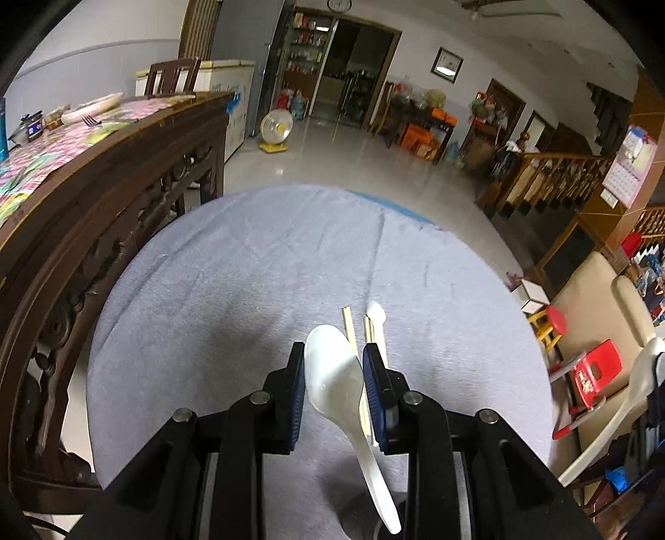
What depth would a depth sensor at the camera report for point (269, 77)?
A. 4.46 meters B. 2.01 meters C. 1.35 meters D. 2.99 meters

B. 2.01 meters

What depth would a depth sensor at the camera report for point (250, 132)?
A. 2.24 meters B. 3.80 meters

A. 2.24 meters

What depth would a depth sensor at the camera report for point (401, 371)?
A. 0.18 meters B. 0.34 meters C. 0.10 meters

B. 0.34 meters

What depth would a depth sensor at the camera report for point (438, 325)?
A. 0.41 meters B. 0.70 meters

A. 0.41 meters

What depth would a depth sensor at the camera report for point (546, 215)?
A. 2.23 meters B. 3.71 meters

A. 2.23 meters

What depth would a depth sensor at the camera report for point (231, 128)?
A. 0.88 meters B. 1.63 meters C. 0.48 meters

B. 1.63 meters

